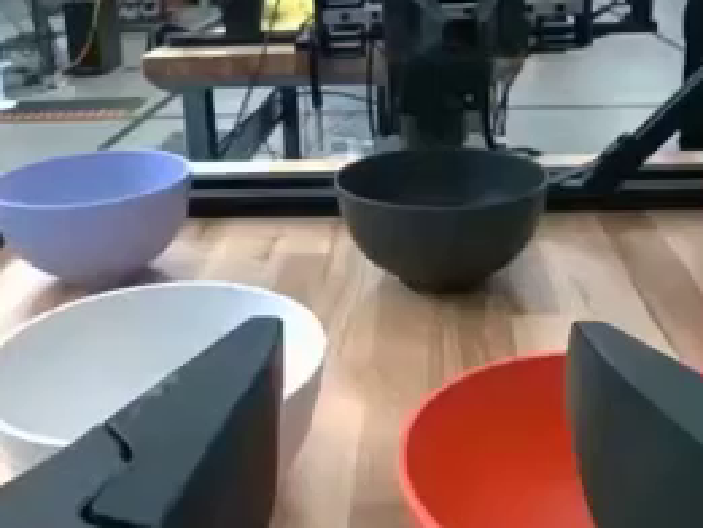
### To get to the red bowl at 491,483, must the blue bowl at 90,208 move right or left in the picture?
right

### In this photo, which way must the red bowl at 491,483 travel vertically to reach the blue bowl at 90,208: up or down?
up

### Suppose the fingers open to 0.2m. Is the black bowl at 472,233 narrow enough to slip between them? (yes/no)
yes

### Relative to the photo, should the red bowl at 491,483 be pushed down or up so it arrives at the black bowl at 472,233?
up

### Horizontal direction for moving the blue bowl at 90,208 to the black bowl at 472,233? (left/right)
right

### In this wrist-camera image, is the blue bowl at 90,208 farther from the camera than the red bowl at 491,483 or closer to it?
farther

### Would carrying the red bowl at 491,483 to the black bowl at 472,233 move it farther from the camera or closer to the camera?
farther

